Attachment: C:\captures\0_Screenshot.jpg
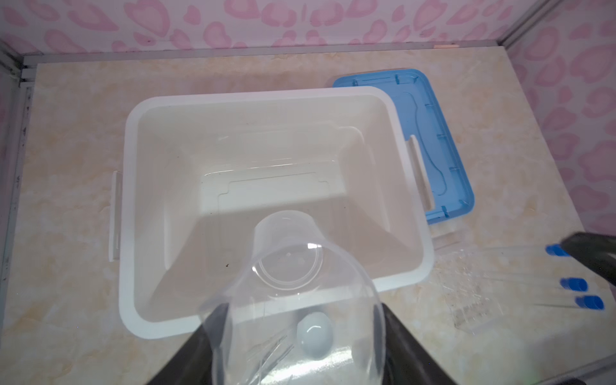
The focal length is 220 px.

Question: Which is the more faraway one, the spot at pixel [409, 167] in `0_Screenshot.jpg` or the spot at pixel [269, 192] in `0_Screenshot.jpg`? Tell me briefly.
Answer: That would be the spot at pixel [269, 192] in `0_Screenshot.jpg`.

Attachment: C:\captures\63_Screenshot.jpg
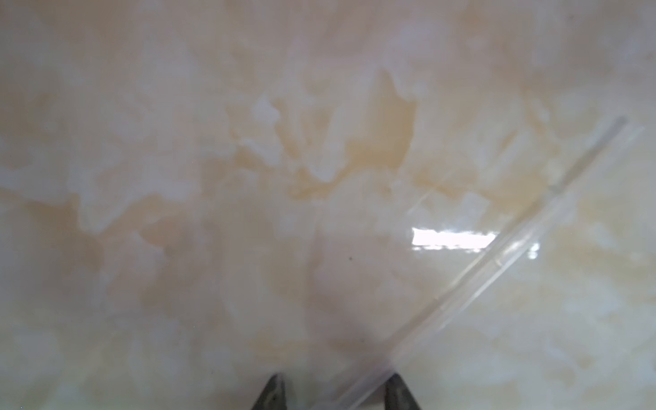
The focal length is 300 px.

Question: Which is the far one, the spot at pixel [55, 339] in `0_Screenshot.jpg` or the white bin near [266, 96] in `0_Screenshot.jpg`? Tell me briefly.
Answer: Looks like the spot at pixel [55, 339] in `0_Screenshot.jpg`.

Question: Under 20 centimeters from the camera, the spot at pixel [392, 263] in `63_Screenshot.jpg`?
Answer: yes

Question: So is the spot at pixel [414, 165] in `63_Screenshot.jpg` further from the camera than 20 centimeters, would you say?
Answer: no

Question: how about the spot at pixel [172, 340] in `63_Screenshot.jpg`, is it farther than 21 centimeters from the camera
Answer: no

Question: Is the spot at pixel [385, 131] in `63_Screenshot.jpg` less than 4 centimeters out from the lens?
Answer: no

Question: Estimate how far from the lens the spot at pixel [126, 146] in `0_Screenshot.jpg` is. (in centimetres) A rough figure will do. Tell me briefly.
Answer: Approximately 23 centimeters.

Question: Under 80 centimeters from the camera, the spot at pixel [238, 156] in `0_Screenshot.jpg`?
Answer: yes

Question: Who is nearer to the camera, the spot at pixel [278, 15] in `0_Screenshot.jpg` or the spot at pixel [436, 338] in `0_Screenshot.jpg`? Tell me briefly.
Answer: The spot at pixel [436, 338] in `0_Screenshot.jpg`.

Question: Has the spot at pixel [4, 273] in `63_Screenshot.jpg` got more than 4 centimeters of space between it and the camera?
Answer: yes

